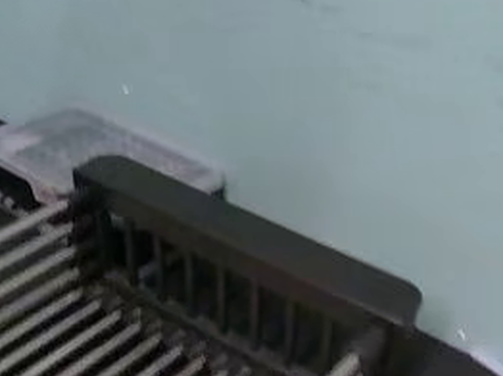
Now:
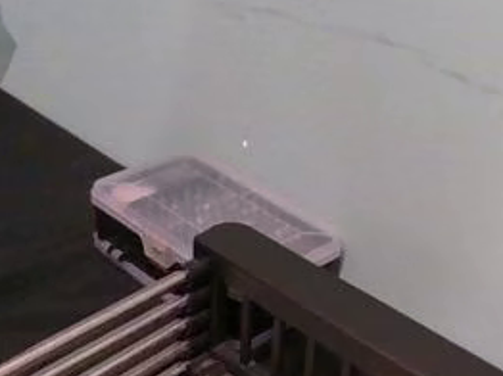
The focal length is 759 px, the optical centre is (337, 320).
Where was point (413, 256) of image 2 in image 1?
[287, 177]
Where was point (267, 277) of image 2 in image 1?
[142, 197]
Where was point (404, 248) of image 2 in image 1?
[277, 171]
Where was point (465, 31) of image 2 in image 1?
out of view
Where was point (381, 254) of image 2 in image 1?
[258, 180]
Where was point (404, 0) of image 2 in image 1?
out of view
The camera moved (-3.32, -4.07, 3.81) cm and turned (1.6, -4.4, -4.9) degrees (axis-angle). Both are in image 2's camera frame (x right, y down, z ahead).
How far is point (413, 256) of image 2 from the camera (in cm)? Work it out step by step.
Match in image 1: (287, 177)
Lens distortion: small
With the camera's turn undone = (287, 177) rotated by (-1.6, 4.4, 4.9) degrees = (357, 198)
Shift in y = 198 - 256 = -58 px
Pixels from centre = 198 - 320 = -122 px
Depth = (focal length · move down - pixels from centre · move ahead) / shift = (759 · (-4.07) - (-122) · 3.81) / (-58) = (-3089.13 - (-464.82)) / (-58) = -2624.31 / (-58) = 45.2 cm
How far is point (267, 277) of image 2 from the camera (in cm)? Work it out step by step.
Match in image 1: (142, 197)
Lens distortion: small
With the camera's turn undone = (142, 197) rotated by (-1.6, 4.4, 4.9) degrees = (214, 207)
Shift in y = 207 - 277 = -70 px
Pixels from centre = 207 - 320 = -113 px
Depth = (focal length · move down - pixels from centre · move ahead) / shift = (759 · (-4.07) - (-113) · 3.81) / (-70) = (-3089.13 - (-430.53)) / (-70) = -2658.6 / (-70) = 38.0 cm
